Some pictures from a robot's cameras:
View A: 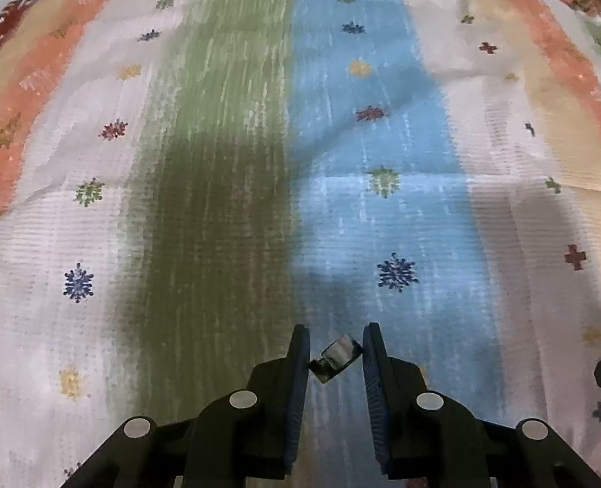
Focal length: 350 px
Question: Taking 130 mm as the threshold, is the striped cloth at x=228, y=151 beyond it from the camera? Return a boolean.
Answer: True

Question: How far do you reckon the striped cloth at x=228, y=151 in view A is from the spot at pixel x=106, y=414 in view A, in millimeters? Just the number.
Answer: 172

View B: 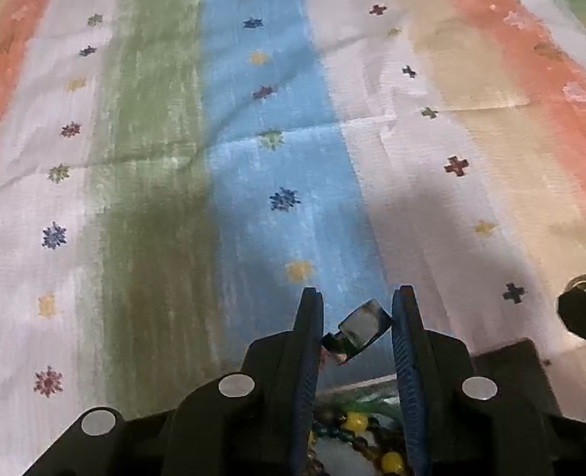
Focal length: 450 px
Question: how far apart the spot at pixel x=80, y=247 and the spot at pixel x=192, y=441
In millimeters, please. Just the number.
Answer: 291

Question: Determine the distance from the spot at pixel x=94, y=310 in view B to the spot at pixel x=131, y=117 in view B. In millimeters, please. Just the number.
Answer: 182

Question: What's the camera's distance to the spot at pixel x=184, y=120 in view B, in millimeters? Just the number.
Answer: 382

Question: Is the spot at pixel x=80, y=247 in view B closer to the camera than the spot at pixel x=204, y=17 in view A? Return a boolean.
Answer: False

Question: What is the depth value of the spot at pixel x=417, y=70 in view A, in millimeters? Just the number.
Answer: 254

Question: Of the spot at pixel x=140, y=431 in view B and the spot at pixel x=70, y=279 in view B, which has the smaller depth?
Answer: spot at pixel x=140, y=431 in view B

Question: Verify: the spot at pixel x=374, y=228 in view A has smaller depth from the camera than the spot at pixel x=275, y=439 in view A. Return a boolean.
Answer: False

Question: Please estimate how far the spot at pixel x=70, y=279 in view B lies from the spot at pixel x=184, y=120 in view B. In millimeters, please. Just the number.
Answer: 168

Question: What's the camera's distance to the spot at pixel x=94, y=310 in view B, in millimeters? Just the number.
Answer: 295

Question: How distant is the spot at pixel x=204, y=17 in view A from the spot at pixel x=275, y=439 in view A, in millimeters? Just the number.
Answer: 338

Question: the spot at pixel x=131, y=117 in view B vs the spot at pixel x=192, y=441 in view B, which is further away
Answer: spot at pixel x=131, y=117 in view B

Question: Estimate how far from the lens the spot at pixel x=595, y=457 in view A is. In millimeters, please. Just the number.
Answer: 138

